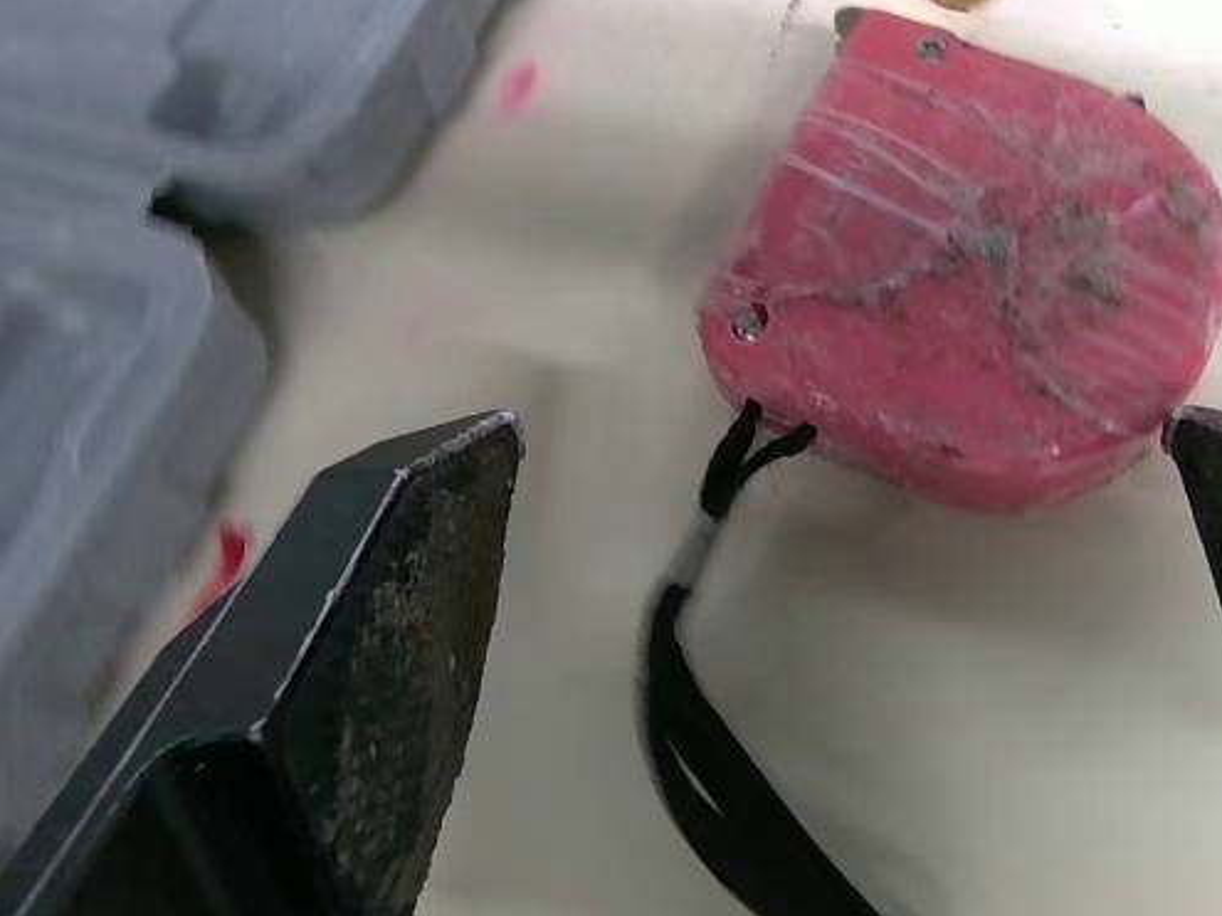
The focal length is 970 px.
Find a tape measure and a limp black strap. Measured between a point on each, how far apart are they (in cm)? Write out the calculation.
Tape measure: pixel (983, 287), depth: about 10.8 cm
Limp black strap: pixel (697, 744), depth: about 10.2 cm
Difference across the image: about 5.8 cm
Depth difference = 10.8 - 10.2 = 0.6 cm
Straight-line distance = sqrt(difference across the image^2 + depth difference^2) = sqrt(5.8^2 + 0.6^2) = 5.8 cm
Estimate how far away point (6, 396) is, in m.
0.12
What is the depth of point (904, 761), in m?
0.10
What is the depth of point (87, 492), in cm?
10.2
